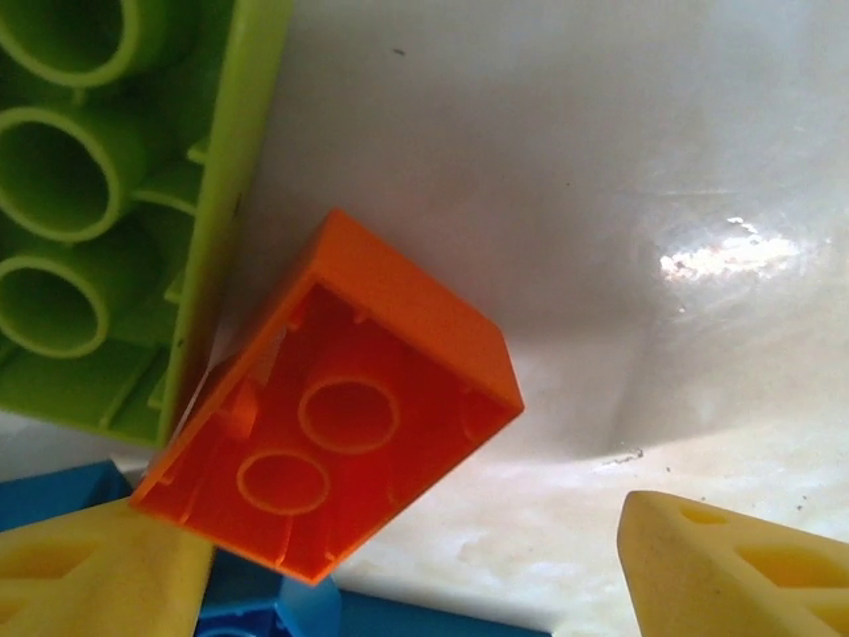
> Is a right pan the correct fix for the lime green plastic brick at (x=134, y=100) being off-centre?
no
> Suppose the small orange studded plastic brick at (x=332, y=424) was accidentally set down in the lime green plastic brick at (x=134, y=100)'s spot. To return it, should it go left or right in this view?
right
